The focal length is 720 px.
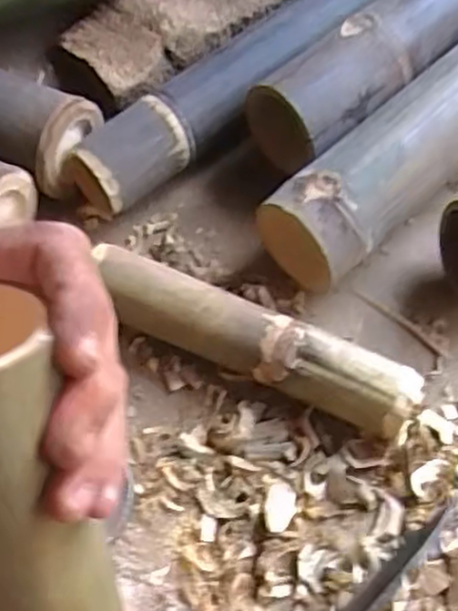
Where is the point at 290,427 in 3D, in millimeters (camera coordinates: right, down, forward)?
(43, 86, 499)

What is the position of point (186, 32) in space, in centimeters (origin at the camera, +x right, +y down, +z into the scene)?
(-3.6, -23.1, 63.0)

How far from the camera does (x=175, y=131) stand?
1.836 feet

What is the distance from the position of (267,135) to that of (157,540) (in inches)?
12.33

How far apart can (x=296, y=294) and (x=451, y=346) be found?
0.120 meters

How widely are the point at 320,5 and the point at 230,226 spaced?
7.69 inches

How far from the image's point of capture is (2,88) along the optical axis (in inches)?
22.24

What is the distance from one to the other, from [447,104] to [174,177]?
217mm

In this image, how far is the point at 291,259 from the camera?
1.723 ft

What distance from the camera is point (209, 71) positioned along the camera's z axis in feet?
1.888

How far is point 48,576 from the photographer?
0.225 meters

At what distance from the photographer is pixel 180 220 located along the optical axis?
0.588m

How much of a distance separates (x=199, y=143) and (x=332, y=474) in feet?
0.928

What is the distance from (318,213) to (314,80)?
116 millimetres

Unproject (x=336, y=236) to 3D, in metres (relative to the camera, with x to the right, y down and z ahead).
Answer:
(0.073, -0.046, 0.487)

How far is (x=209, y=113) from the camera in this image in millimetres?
577

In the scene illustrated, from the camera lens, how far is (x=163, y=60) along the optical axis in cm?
63.4

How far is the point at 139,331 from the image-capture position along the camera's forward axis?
0.525m
